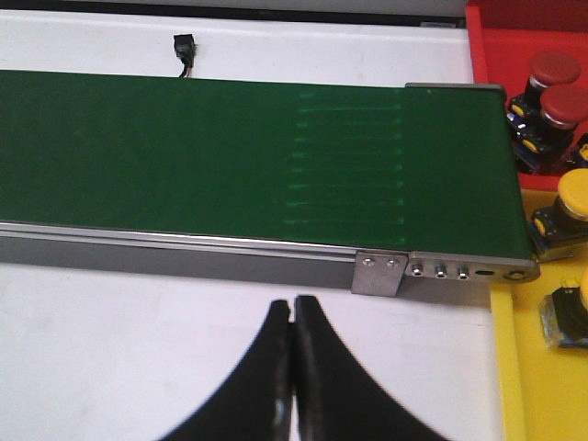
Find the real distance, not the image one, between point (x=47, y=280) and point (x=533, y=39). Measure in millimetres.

My estimate is 526 mm.

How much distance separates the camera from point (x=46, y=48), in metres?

It's 0.518 m away.

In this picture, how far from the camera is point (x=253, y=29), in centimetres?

The depth is 51.9 cm.

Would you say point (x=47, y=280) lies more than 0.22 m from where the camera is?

yes

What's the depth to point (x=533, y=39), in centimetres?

48.5 cm or so.

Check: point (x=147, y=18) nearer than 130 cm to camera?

yes

